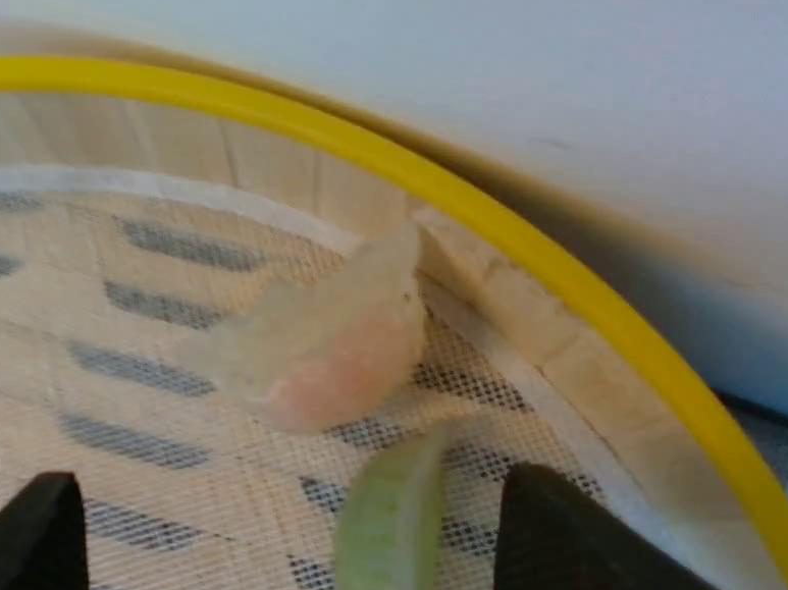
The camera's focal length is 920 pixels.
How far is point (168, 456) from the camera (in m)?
0.176
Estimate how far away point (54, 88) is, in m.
0.164
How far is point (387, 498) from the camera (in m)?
0.167
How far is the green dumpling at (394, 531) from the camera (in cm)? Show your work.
Actual size ≈ 1.9 cm
Edge pixels: (336, 524), (442, 537)
Size in pixels = √((442 − 336)² + (537 − 524)²) = 107 px
Distance = focal length × actual size / size in pixels = 920 × 1.9 / 107 = 16.3 cm
